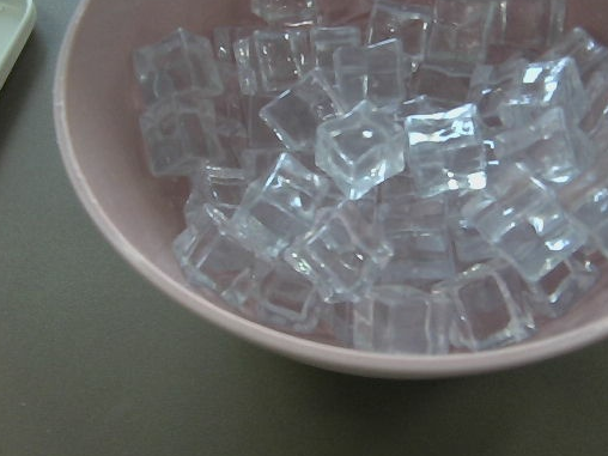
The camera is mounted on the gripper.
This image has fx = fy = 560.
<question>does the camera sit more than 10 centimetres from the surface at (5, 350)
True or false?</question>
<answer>true</answer>
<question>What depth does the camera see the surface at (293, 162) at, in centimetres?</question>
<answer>18.6</answer>
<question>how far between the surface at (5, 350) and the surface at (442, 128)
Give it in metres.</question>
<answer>0.189</answer>
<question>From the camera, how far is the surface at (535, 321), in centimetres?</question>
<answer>17.0</answer>
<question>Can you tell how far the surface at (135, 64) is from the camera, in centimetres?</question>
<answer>19.5</answer>
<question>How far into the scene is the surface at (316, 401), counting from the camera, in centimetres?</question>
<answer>20.8</answer>
